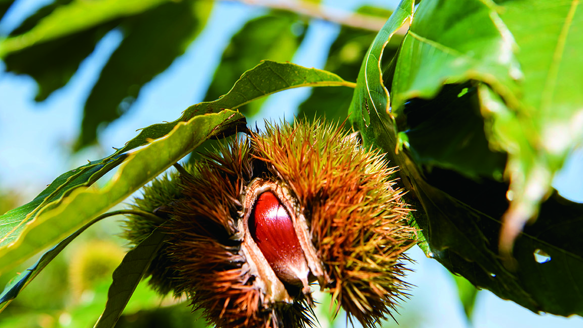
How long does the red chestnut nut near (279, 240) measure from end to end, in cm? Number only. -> 2.7
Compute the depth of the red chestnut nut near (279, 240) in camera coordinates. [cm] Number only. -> 16.9
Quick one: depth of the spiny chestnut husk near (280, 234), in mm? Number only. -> 169
